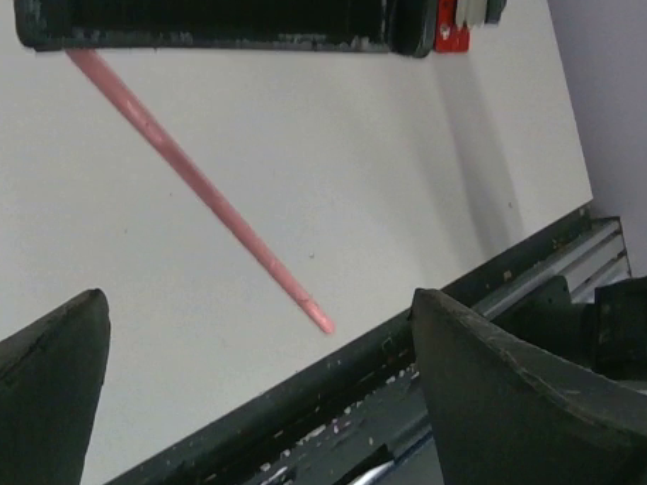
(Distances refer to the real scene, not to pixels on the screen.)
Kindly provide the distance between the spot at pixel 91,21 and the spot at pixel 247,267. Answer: roughly 26.9 cm
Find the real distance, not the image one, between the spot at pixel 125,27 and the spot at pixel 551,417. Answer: roughly 11.1 cm
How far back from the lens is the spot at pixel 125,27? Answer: roughly 12.8 cm
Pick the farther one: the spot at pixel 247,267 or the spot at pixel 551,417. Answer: the spot at pixel 247,267
